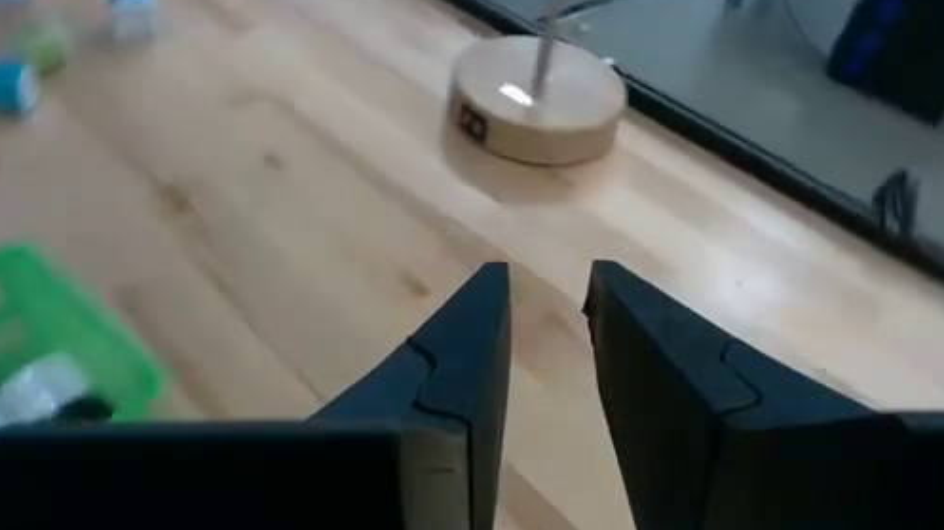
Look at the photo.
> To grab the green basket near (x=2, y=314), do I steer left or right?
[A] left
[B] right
[A]
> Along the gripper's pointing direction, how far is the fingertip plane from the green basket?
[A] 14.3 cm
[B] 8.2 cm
[A]
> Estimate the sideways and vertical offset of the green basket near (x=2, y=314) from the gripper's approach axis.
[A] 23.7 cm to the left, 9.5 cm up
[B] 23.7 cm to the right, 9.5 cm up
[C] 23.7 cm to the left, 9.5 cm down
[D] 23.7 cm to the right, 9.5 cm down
[C]
